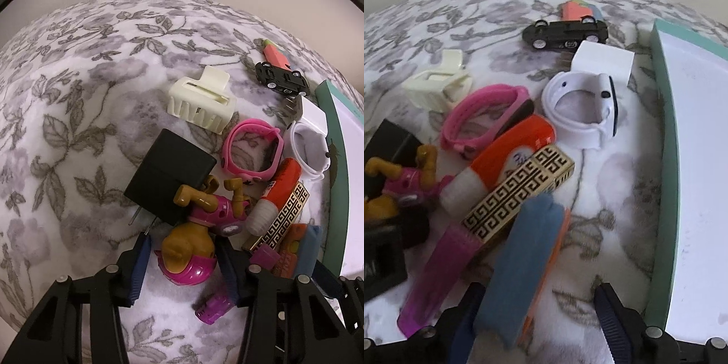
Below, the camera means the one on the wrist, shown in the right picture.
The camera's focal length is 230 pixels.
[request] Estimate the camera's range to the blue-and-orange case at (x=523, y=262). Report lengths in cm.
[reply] approximately 9cm
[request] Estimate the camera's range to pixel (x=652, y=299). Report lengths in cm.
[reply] approximately 10cm
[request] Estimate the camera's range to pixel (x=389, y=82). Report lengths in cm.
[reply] approximately 20cm
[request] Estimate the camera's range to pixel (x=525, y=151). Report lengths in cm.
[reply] approximately 13cm
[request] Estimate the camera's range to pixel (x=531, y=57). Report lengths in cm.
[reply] approximately 19cm
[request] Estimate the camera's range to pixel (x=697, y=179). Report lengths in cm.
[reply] approximately 14cm
